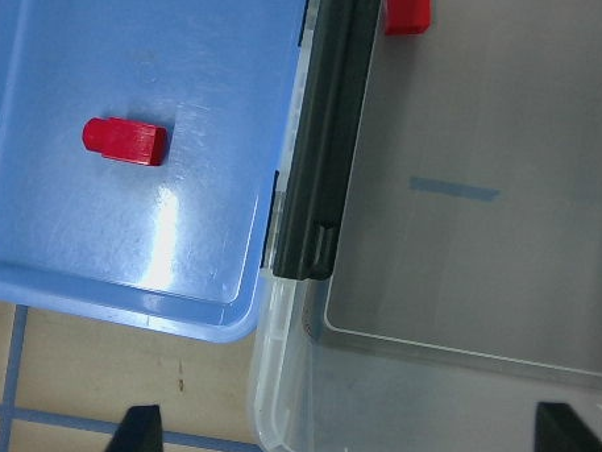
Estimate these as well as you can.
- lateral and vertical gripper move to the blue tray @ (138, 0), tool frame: Left by 5.7 inches, then up by 6.9 inches
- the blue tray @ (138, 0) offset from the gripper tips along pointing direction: 13.7 inches
